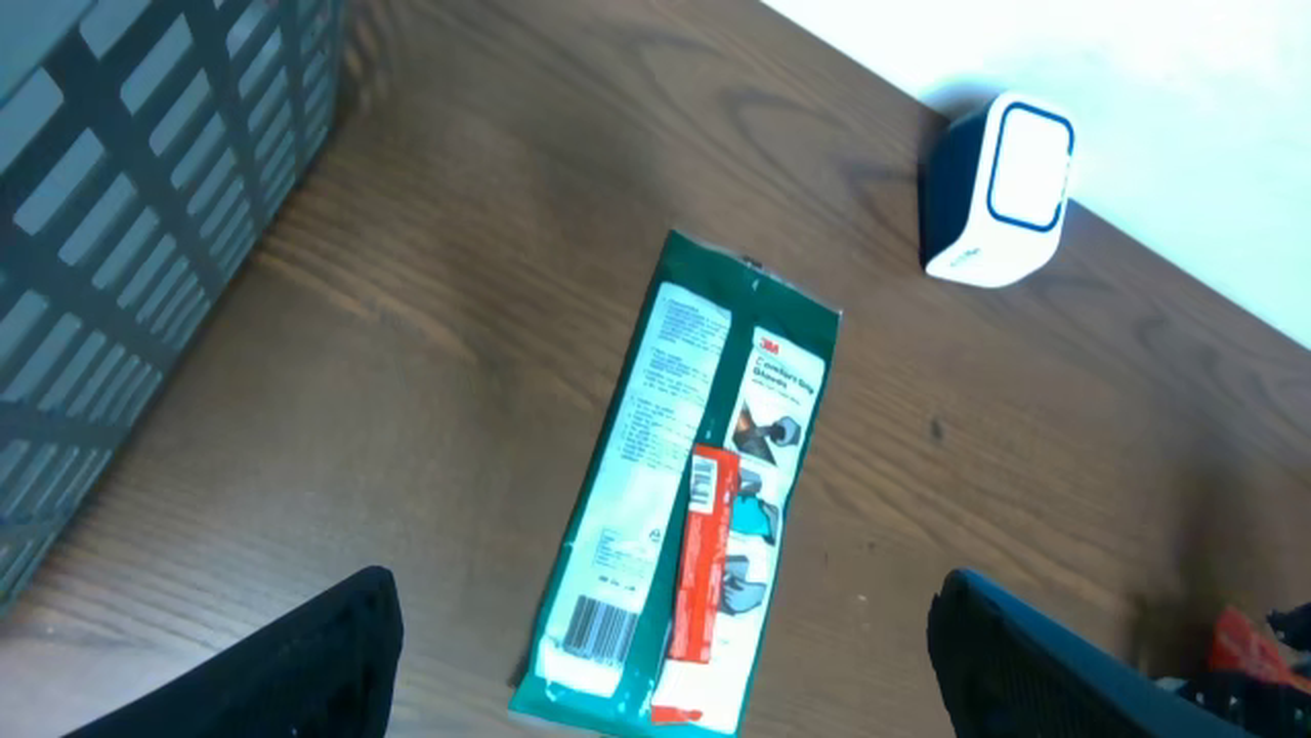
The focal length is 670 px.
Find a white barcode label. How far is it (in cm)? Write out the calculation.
Pixel: (603, 624)
Edges: (569, 622), (629, 642)
Size in the image = √((629 − 569)² + (642 − 622)²) = 63 px
Physical size ≈ 3.6 cm
Distance from the camera = focal length × physical size / size in the image = 670 × 3.6 / 63 = 38.3 cm
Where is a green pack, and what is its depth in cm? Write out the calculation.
Pixel: (730, 349)
Edges: (589, 469), (782, 530)
Size in the image = √((782 − 589)² + (530 − 469)²) = 202 px
Physical size ≈ 12.8 cm
Distance from the camera = focal length × physical size / size in the image = 670 × 12.8 / 202 = 42.5 cm
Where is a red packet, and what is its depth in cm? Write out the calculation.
Pixel: (711, 482)
Edges: (693, 660), (717, 450)
Size in the image = √((717 − 693)² + (660 − 450)²) = 211 px
Physical size ≈ 12.1 cm
Distance from the camera = focal length × physical size / size in the image = 670 × 12.1 / 211 = 38.4 cm
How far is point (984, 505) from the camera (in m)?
0.498
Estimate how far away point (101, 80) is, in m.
0.165
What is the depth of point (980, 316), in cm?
53.3
